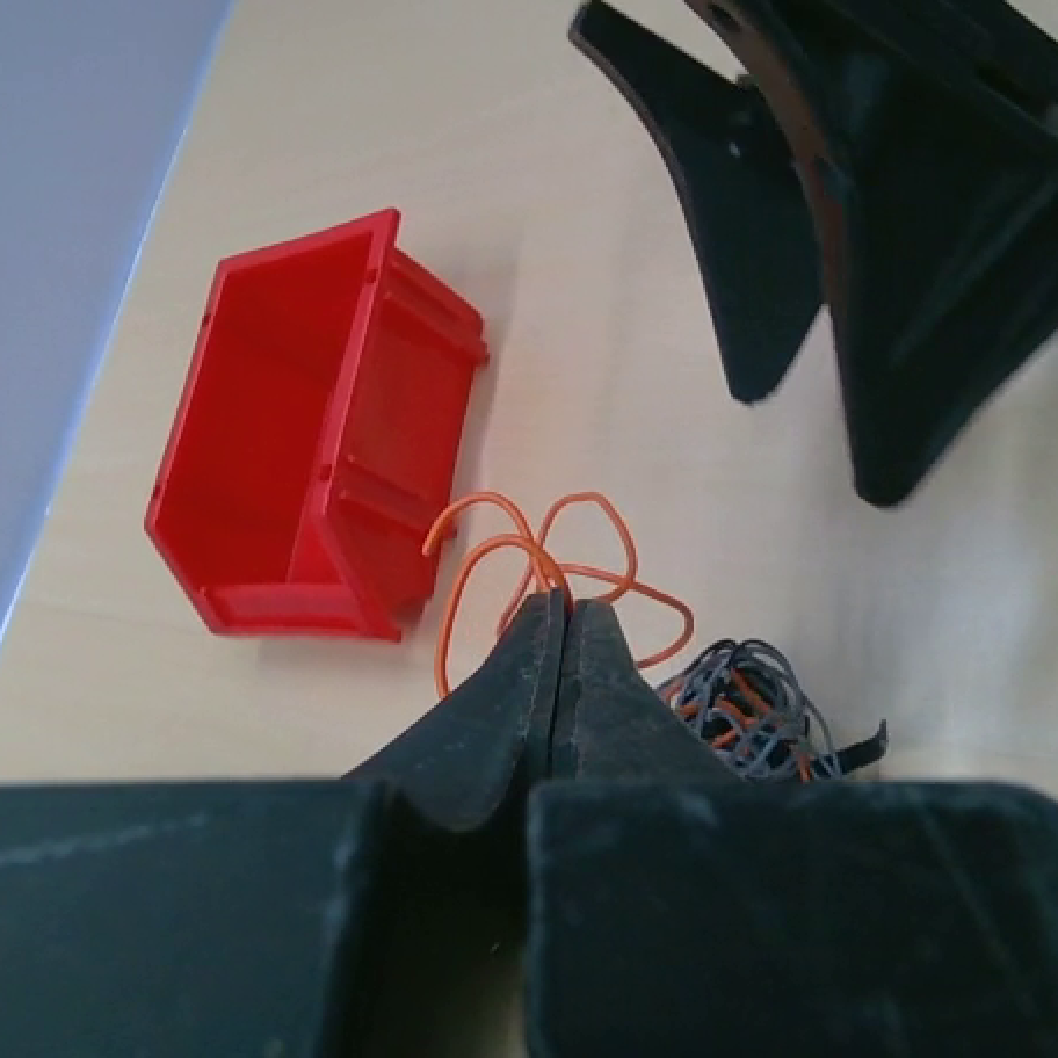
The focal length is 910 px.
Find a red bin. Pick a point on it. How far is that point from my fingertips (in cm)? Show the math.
Where the fingertips would meet: pixel (571, 613), depth ≈ 14.9 cm
Red bin: pixel (254, 495), depth ≈ 44.7 cm
Forward = object depth − fingertip depth = 44.7 − 14.9 = 29.8 cm
Right of the fingertips ≈ -16.9 cm
Down from the fingertips ≈ -2.6 cm
Distance = √(forward² + right² + down²) = √(29.8² + (-16.9)² + (-2.6)²) = 34.4 cm
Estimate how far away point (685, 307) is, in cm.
39.1
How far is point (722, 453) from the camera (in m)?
0.36
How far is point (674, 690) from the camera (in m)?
0.29
